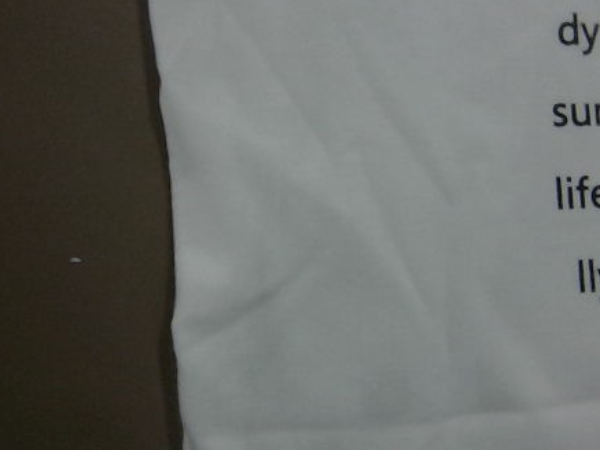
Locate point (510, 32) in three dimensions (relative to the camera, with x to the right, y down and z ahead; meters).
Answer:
(0.057, -0.052, 0.172)

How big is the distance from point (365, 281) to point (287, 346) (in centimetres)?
2.5

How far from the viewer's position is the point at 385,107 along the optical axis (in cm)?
16.5

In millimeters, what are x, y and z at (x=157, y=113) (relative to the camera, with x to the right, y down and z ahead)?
(-35, -28, 155)

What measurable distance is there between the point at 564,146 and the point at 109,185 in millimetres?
121

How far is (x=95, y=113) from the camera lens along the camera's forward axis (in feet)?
0.499

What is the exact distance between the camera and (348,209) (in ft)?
0.533

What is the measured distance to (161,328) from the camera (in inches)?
6.09

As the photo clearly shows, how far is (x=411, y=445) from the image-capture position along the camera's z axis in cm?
16.5

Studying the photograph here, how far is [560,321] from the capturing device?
0.174m

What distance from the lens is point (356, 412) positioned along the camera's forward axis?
162 mm

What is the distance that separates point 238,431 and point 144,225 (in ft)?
0.179

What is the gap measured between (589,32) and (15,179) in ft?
0.512

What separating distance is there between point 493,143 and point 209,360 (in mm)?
93

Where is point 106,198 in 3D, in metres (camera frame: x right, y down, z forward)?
(-0.046, -0.006, 0.152)

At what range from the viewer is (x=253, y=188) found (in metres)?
0.158

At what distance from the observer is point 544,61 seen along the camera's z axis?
0.174 m

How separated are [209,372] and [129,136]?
60 mm
